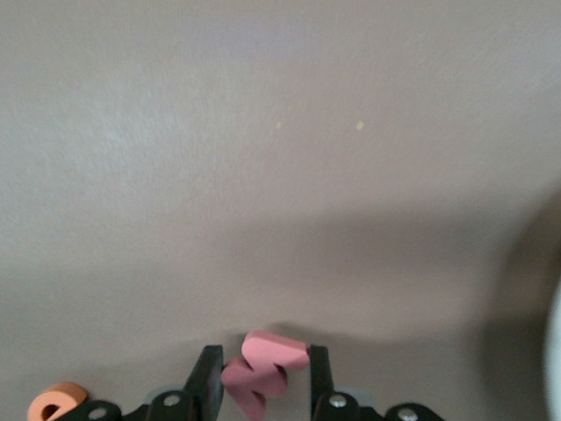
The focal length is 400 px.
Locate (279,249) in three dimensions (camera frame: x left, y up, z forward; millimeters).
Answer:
(0, -17, 171)

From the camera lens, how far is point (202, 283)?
174mm

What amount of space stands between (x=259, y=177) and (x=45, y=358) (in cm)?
12.8

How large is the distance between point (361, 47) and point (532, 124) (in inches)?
3.03

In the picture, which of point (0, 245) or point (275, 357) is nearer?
point (275, 357)

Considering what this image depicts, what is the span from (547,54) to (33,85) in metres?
0.213

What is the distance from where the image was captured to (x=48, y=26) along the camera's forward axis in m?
0.172

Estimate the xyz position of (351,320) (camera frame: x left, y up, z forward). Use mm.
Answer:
(-31, -48, 171)

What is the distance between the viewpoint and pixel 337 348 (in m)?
0.172

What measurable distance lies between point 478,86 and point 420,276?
82 mm

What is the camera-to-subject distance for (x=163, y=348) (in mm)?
177

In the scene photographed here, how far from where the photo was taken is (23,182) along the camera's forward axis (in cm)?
17.7

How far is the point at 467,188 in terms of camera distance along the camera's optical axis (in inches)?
6.46

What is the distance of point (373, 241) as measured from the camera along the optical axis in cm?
16.8

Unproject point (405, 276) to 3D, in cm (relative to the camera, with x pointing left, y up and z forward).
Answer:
(-5.3, -2.8, 16.8)

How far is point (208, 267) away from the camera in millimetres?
174

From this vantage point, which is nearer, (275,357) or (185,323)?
(275,357)

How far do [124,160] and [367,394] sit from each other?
14.7 cm

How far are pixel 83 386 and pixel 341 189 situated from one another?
5.74 inches

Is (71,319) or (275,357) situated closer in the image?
(275,357)

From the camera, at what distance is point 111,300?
177 millimetres
